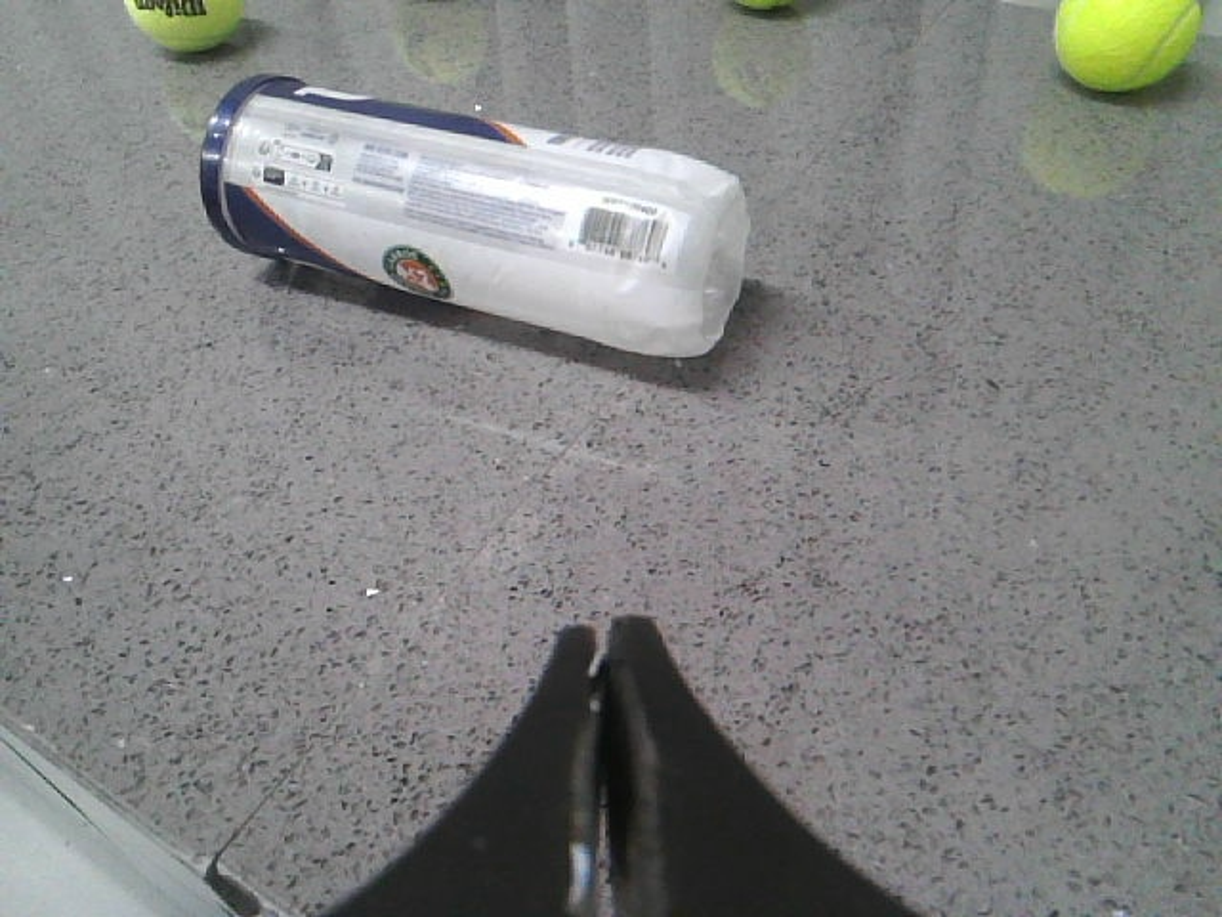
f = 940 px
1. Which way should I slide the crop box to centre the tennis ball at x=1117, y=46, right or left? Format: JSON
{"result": "right"}
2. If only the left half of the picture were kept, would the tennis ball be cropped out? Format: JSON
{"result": "yes"}
